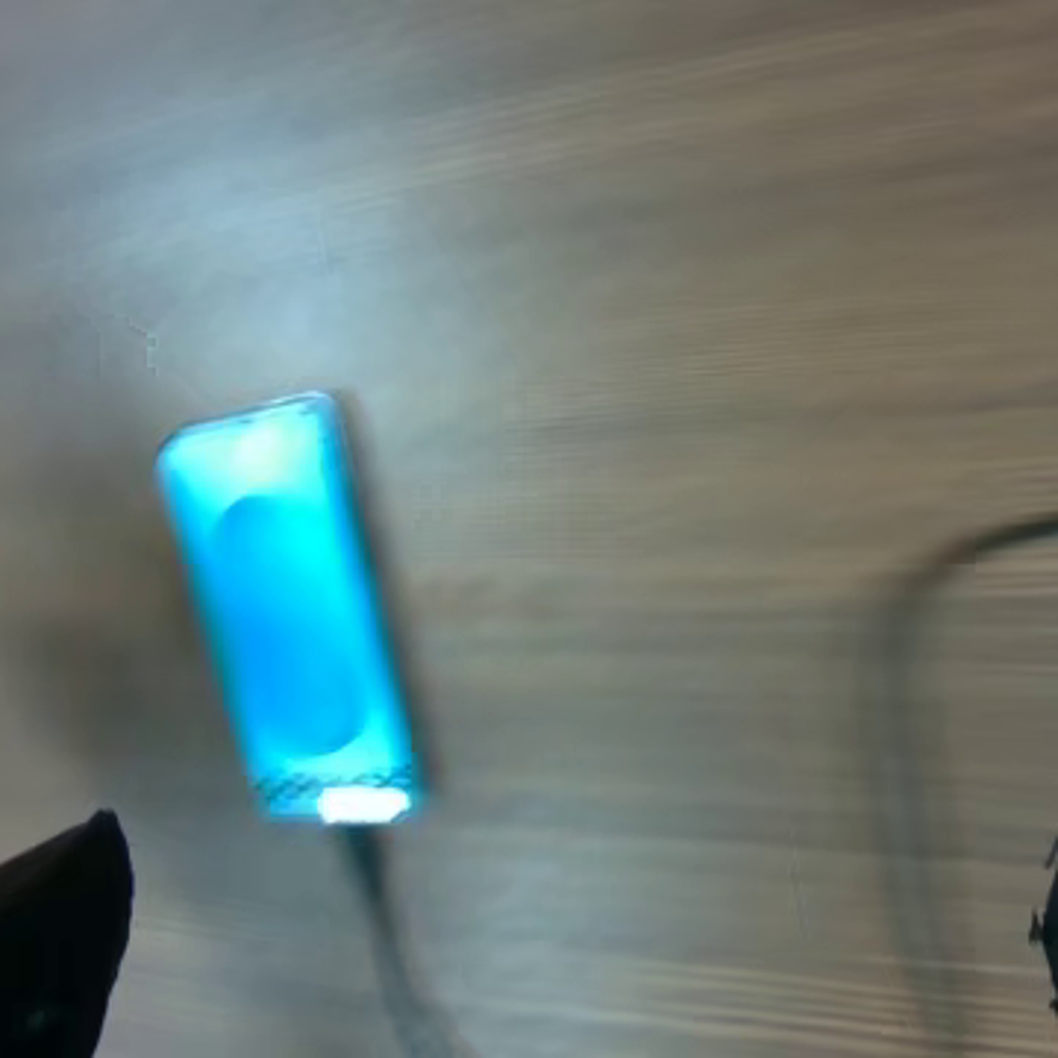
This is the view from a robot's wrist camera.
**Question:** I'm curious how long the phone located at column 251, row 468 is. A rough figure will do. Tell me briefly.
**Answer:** Probably 147 mm.

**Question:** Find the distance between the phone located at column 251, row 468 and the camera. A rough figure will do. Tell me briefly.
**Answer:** About 318 mm.

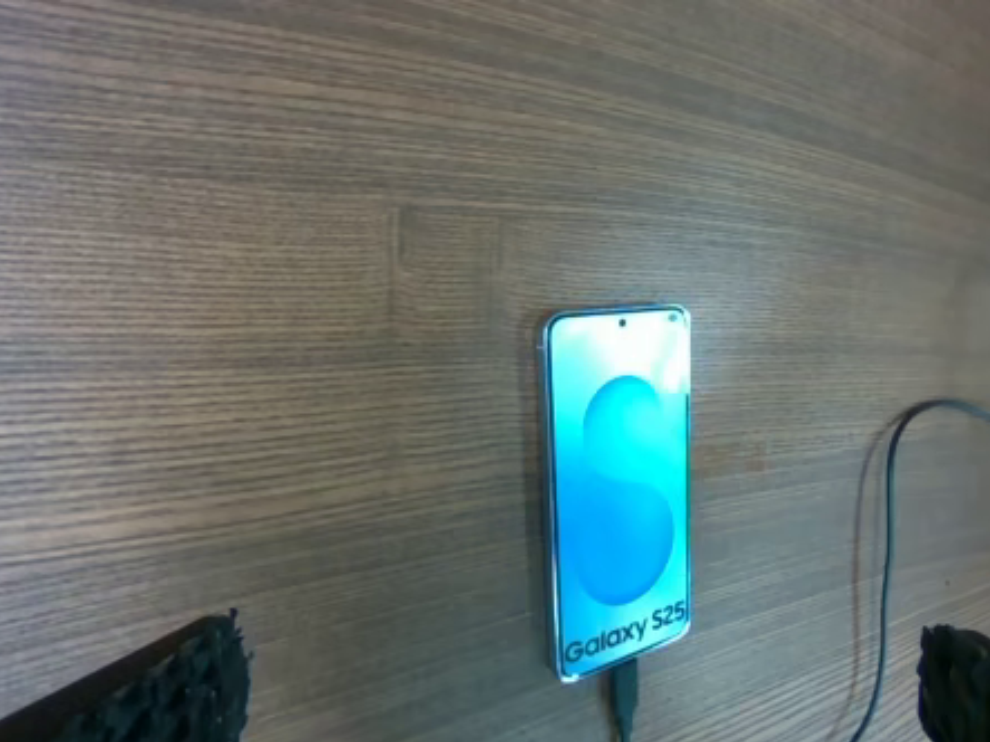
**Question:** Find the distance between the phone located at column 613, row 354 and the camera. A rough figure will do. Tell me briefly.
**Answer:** About 276 mm.

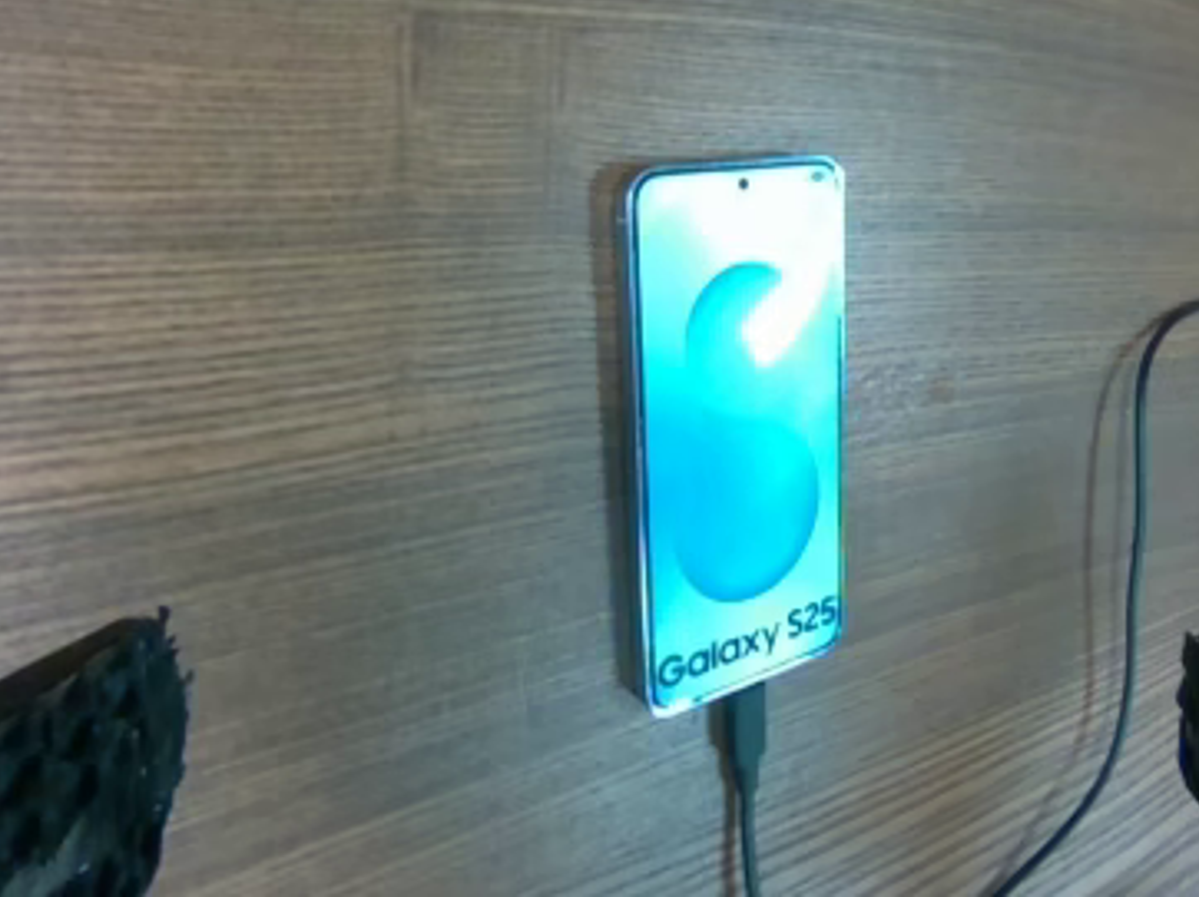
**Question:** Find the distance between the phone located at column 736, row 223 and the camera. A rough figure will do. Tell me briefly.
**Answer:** About 278 mm.

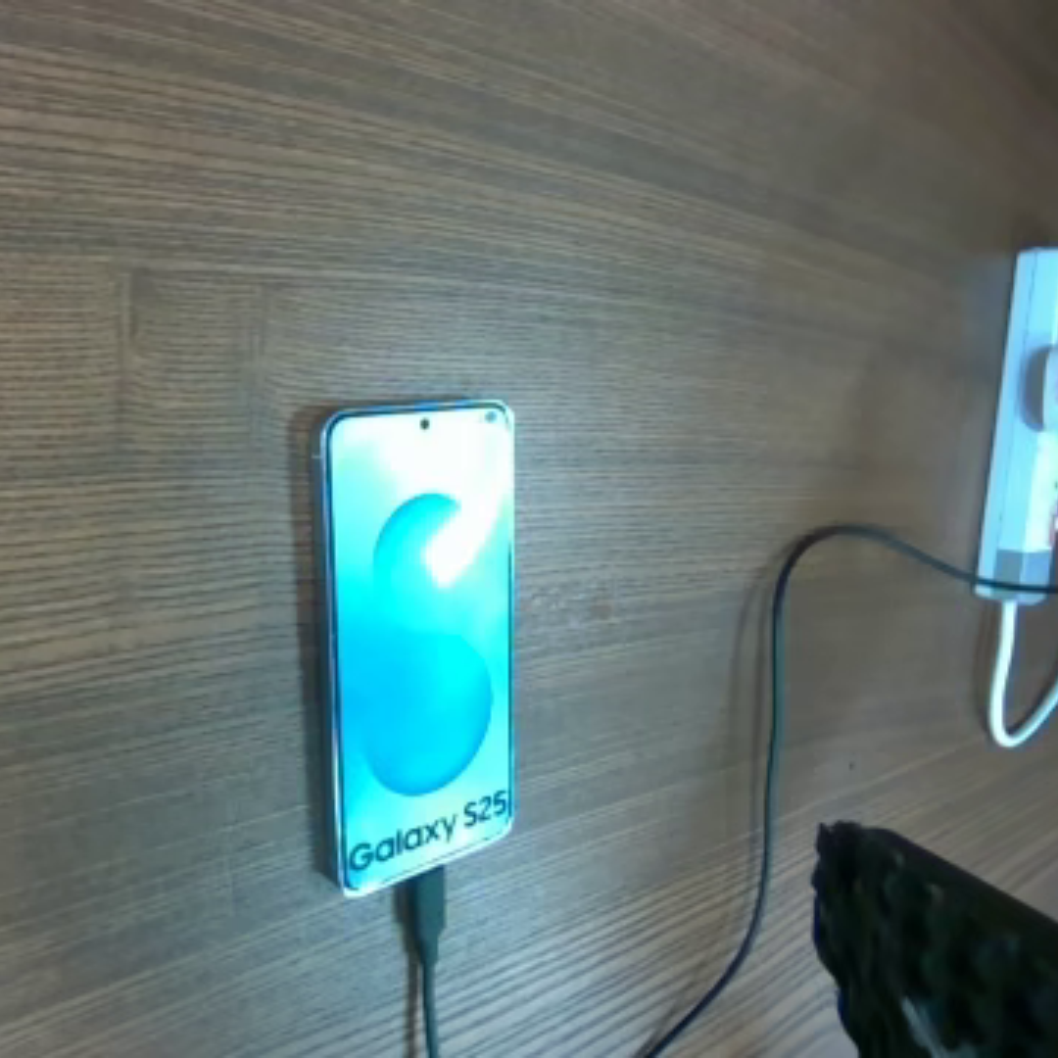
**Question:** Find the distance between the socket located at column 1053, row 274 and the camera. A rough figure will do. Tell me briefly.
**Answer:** About 525 mm.

